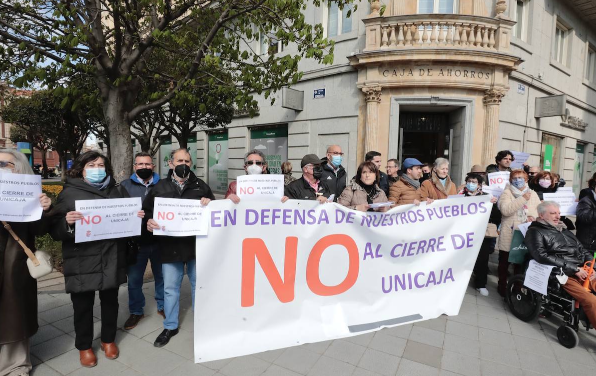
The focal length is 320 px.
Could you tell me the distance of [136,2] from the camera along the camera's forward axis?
5204mm

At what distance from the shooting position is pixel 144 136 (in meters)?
14.5

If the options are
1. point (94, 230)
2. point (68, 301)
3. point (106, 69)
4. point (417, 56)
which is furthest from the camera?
point (417, 56)

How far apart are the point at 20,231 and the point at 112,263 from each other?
681 millimetres

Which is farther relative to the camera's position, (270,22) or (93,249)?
(270,22)

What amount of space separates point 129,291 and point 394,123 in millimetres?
8102

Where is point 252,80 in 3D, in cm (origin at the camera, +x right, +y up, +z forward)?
(-81, 191, 569)

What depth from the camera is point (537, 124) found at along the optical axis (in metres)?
10.5

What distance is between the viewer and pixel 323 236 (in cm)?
323

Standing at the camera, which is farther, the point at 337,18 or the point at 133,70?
the point at 337,18

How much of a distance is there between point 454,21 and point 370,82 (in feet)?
8.85

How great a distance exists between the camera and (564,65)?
11781mm

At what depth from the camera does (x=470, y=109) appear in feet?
29.5

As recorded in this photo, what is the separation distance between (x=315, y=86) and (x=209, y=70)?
5.77m

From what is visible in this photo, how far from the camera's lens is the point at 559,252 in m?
3.27

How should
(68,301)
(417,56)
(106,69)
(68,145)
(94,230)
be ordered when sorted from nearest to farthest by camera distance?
1. (94,230)
2. (68,301)
3. (106,69)
4. (417,56)
5. (68,145)

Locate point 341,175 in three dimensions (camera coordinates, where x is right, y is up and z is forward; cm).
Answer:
(66, 20, 482)

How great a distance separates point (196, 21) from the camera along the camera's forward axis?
22.8 feet

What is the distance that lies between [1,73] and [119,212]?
4449 mm

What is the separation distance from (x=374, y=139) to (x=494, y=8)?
17.0 ft

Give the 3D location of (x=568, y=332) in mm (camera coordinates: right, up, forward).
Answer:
(2625, -1396, 3066)

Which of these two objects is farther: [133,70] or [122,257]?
[133,70]

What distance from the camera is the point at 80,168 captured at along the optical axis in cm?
274
